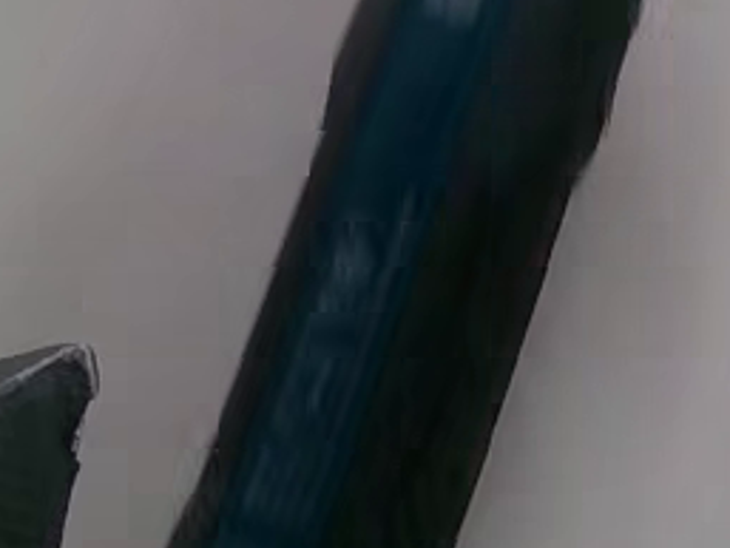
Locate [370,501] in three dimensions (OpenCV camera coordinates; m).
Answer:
(0.001, 0.023, 0.111)

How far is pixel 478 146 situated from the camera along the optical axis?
11.8cm

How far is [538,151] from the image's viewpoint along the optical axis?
120mm

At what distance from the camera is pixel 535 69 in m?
0.12

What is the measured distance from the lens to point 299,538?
11.7 cm

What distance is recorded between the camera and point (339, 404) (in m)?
0.11

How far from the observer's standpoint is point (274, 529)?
11.7cm

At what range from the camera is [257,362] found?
117mm

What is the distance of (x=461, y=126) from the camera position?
11.8cm

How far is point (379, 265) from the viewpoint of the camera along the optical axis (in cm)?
11.5
